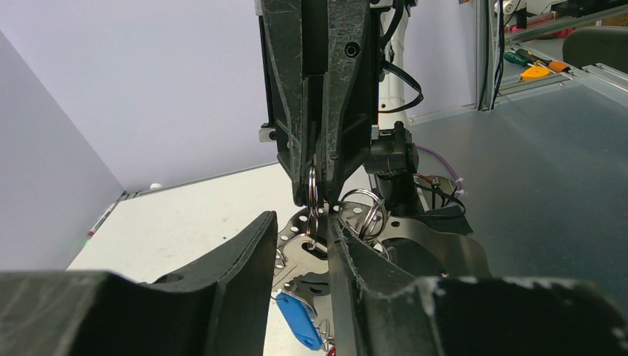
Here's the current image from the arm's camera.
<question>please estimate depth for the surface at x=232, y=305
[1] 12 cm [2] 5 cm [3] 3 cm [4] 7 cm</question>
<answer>4</answer>
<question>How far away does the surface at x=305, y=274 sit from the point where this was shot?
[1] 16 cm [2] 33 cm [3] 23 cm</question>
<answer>1</answer>
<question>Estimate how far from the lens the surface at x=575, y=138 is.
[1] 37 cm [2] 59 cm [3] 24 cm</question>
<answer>2</answer>
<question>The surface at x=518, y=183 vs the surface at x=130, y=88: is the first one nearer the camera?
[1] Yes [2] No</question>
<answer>1</answer>
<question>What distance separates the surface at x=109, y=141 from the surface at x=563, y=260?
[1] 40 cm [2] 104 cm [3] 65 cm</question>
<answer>2</answer>
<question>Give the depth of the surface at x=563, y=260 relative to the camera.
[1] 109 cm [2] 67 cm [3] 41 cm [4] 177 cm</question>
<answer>3</answer>
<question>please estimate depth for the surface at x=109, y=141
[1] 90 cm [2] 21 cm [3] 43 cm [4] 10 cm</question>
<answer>1</answer>
